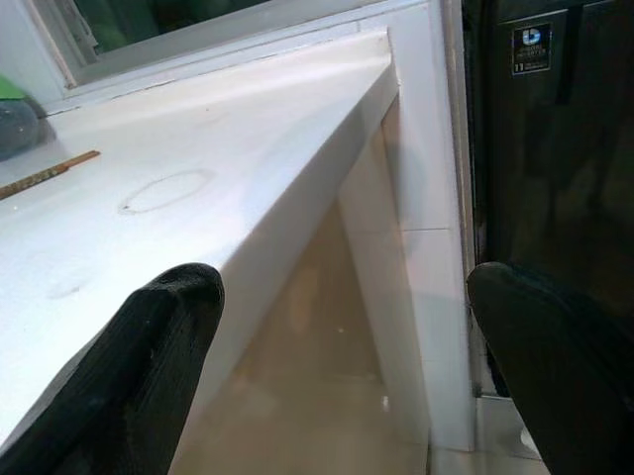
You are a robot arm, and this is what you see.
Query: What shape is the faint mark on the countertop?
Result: It is a ring-shaped outline that looks oval from here.
Query: Report the depth difference of the thin wooden stick at <45, 175> with respect to point <257, 194>. Answer in cm. Format: JSON
Result: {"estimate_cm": 22.3}
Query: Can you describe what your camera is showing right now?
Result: I see a white countertop beneath a window, with a thin brown stick at the left, a glossy black surface at the right, and my two dark gripper fingers in front.
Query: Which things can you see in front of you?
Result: Countertop, brown stick, clear object with green top, window, white tiles, glossy black panel, sticker
